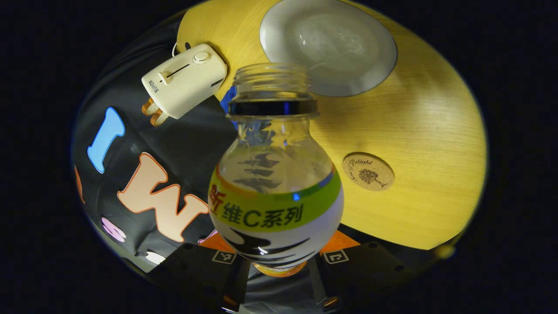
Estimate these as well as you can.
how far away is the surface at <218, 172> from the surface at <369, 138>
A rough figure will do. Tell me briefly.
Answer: roughly 0.16 m
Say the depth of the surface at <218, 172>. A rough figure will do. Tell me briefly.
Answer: Approximately 0.07 m.
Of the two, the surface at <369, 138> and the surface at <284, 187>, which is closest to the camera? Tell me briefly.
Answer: The closer one is the surface at <284, 187>.
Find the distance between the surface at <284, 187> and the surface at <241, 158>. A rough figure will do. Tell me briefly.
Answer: Straight line: 0.03 m.
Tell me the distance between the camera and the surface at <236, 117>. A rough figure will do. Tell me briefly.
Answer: That's 0.06 m.
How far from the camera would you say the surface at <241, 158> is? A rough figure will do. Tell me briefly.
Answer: Somewhere near 0.07 m.
